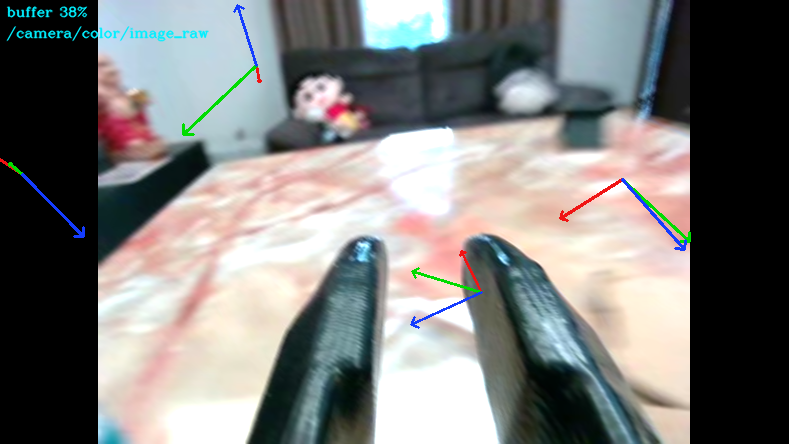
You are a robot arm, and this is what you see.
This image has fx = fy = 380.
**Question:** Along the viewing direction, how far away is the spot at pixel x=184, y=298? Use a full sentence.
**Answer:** The z-distance from the camera to the spot at pixel x=184, y=298 is 36.2cm.

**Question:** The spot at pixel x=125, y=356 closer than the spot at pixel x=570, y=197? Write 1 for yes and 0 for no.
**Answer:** 1

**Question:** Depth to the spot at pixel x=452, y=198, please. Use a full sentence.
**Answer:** Along the camera's viewing axis, the spot at pixel x=452, y=198 is 51.5cm out.

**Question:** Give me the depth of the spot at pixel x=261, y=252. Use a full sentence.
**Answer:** The picture puts the spot at pixel x=261, y=252 at a depth of 42.9cm.

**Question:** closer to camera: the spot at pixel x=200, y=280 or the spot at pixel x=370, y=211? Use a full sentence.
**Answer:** Between the spot at pixel x=200, y=280 and the spot at pixel x=370, y=211, the lens is nearest to the spot at pixel x=200, y=280.

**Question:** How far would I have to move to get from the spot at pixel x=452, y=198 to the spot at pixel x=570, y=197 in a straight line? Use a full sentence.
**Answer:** The spot at pixel x=570, y=197 lies at a distance from the spot at pixel x=452, y=198 of about 15.0cm.

